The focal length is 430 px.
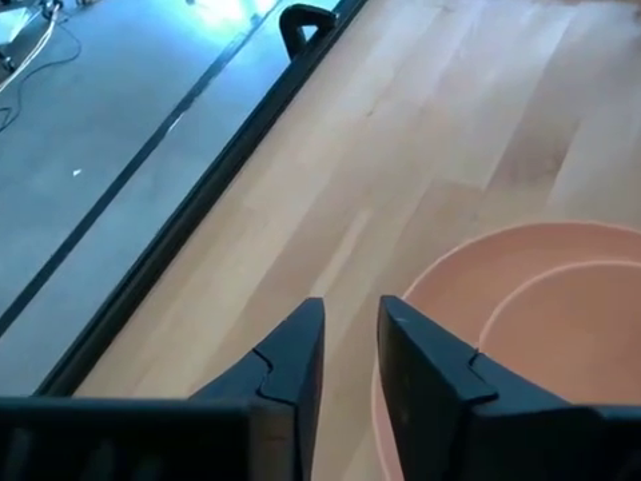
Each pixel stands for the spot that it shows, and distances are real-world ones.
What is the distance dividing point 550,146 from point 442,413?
37.8cm

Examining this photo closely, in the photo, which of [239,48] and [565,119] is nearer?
[565,119]

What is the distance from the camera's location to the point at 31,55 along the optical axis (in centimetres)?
232.0

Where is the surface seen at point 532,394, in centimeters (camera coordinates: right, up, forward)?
(3.0, -2.2, 6.1)

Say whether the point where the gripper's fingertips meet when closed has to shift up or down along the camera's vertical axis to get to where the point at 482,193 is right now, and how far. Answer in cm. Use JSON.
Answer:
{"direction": "up", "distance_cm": 6.1}

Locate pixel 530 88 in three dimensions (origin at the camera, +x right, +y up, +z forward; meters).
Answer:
(0.201, 0.145, 0.417)

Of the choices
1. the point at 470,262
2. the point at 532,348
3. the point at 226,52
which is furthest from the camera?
the point at 226,52

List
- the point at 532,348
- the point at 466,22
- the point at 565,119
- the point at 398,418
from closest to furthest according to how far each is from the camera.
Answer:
1. the point at 398,418
2. the point at 532,348
3. the point at 565,119
4. the point at 466,22

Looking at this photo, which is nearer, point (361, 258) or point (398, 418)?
point (398, 418)

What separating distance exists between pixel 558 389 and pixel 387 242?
0.162m

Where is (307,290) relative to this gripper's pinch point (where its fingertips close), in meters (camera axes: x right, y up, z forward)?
(-0.019, -0.021, 0.251)

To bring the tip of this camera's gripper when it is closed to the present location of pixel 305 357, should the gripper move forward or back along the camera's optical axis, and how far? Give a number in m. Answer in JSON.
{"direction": "back", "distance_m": 0.037}

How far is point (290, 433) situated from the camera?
0.046 metres

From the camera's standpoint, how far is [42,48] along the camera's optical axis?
7.714ft

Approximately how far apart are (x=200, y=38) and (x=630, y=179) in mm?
2126

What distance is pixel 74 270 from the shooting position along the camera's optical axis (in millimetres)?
1520

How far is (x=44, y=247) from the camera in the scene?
1.597m

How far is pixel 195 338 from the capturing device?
362 mm

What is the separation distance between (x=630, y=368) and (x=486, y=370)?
0.877 feet

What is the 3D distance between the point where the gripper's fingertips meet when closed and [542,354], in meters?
0.224

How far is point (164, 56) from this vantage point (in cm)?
206.1

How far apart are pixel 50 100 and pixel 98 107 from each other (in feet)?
1.098

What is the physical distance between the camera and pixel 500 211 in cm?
35.7

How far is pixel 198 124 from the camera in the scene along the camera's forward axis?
69.68 inches

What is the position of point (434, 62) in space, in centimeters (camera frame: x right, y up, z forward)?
(12.2, 19.2, 46.7)

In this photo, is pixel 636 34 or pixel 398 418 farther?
pixel 636 34

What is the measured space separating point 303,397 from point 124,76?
2.342m
